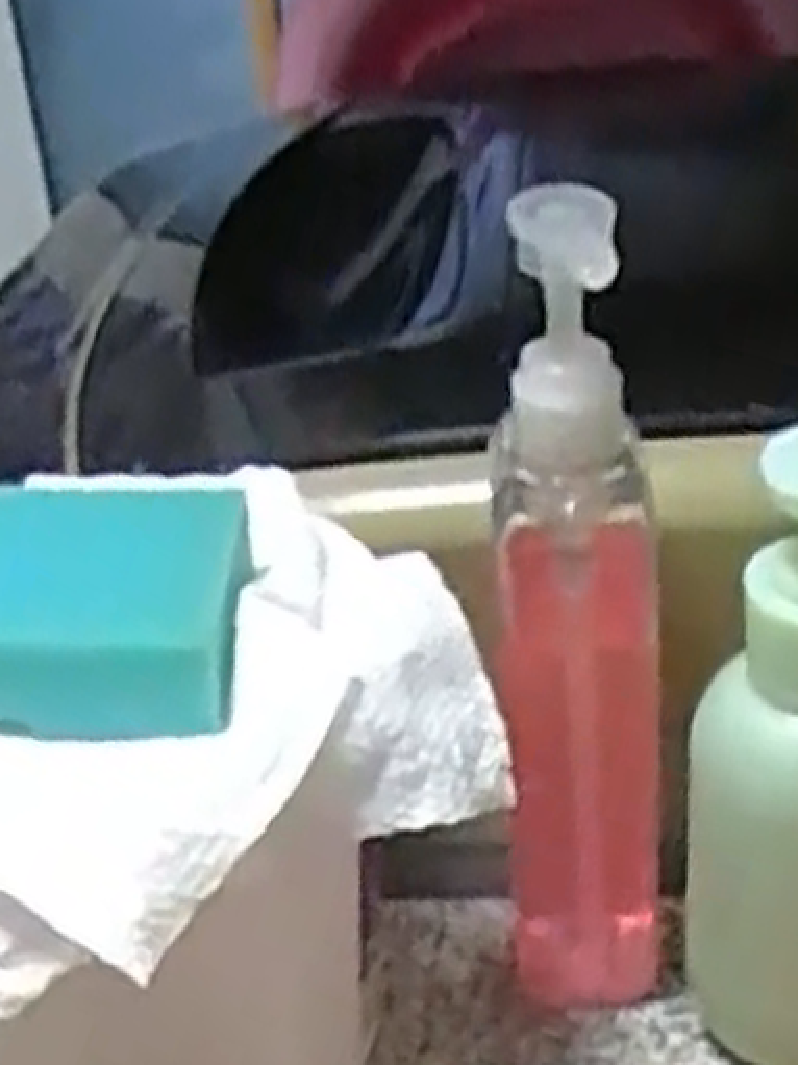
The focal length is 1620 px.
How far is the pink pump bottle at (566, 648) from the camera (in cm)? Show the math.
Endpoints: (561, 184), (592, 1009)
Physical size ≈ 24.0 cm
Apparent size = √((592 - 561)² + (1009 - 184)²) = 826 px
Distance = focal length · physical size / apparent size = 1620 · 24.0 / 826 = 47.1 cm
